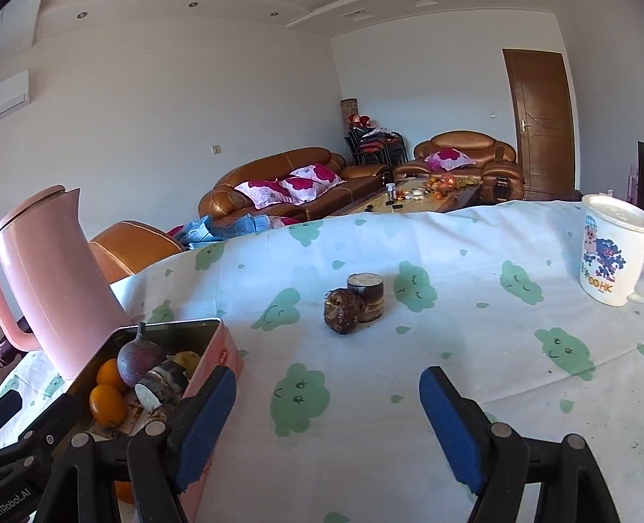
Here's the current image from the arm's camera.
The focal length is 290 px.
1. What's the camera's distance to point [324, 196]?
264 cm
2. What's the camera's distance to point [188, 87]?
225 cm
3. What's the camera's distance to point [325, 106]?
382 cm
